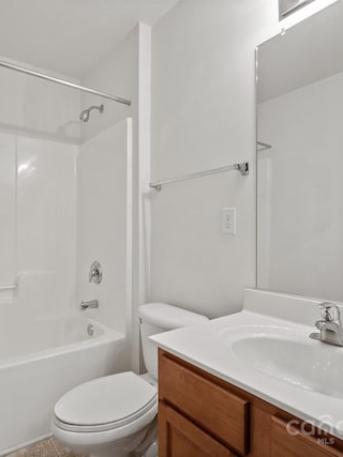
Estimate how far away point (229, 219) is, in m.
1.401
